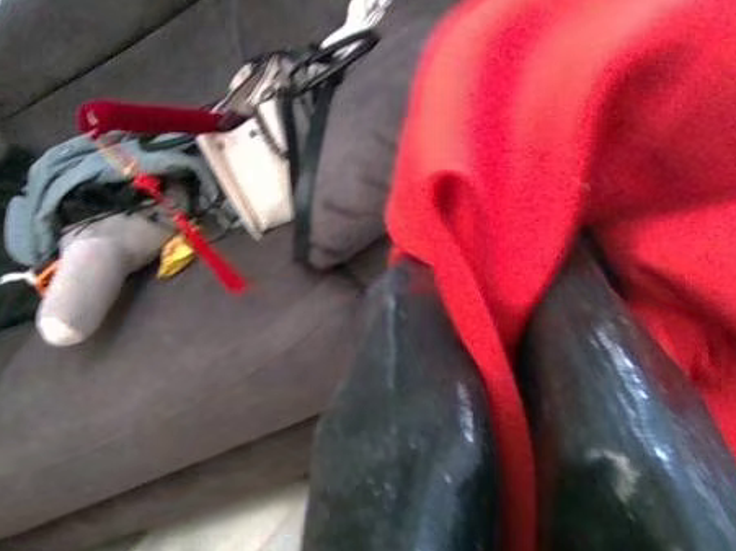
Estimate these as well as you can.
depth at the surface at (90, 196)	96.8cm
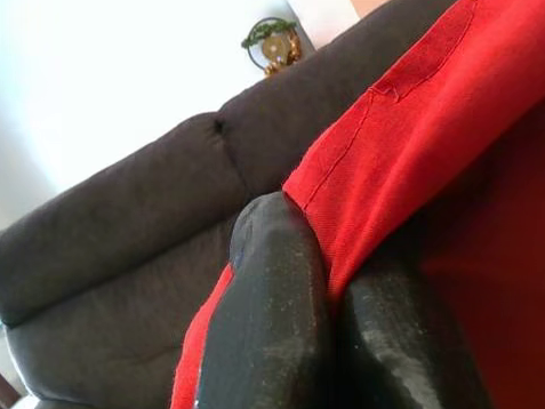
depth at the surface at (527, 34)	6.4cm
